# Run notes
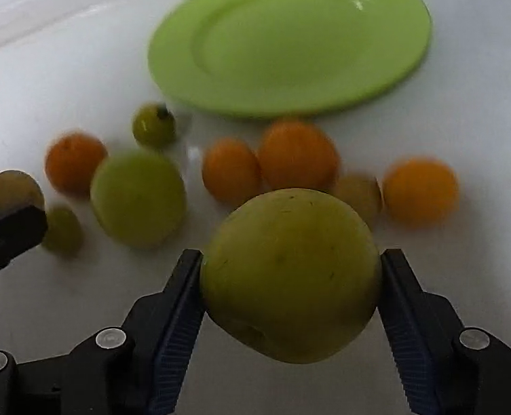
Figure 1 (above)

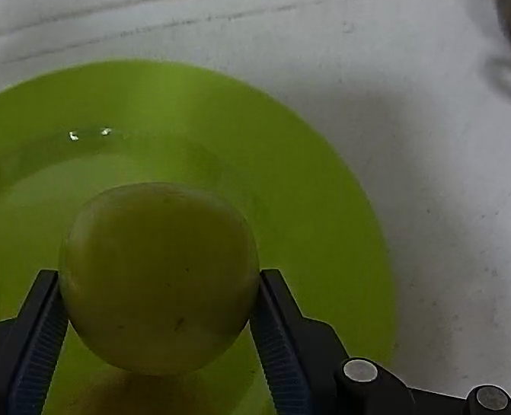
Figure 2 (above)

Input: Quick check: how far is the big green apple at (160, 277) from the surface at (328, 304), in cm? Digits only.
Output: 8.1
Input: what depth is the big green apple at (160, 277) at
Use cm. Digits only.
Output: 9.4
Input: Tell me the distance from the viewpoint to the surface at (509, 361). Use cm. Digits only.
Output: 16.4
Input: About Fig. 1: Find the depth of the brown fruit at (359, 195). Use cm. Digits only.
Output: 18.9
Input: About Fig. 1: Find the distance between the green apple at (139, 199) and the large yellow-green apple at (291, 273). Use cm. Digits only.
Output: 11.8
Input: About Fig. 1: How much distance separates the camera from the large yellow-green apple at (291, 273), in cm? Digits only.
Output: 9.4
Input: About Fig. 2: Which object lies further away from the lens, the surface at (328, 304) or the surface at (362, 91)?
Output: surface at (362, 91)
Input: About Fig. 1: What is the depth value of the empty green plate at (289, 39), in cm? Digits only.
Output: 30.0
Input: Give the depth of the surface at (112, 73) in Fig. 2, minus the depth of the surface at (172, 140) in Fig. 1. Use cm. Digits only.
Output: -5.5
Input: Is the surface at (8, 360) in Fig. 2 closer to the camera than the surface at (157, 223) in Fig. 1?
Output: yes
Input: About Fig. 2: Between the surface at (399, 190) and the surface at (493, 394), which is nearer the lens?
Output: surface at (493, 394)
